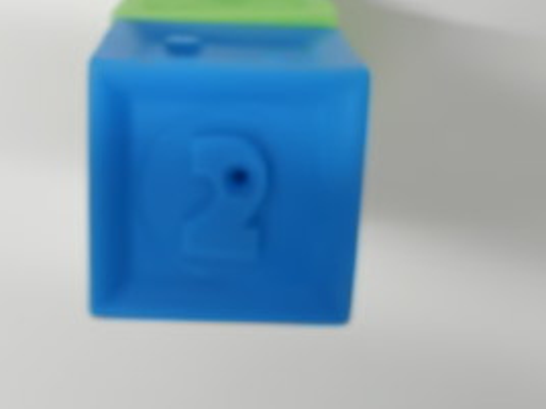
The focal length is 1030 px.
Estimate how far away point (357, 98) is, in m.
0.195
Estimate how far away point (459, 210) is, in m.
0.311
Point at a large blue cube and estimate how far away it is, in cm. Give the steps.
Location: (227, 125)
Endpoints: (90, 150), (363, 158)
Apparent size = sqrt((363 - 90)^2 + (158 - 150)^2) = 273 px
Physical size: about 5.2 cm
Depth = focal length * physical size / apparent size = 1030 * 5.2 / 273 = 19.6 cm
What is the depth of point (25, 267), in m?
0.317
